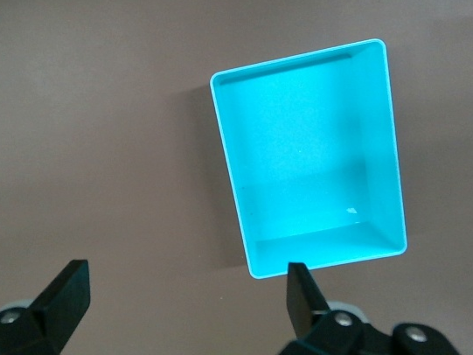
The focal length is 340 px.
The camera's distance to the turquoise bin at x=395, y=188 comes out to 486 mm.
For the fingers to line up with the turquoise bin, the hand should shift 277 mm to the right.
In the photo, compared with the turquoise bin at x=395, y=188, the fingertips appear lower.
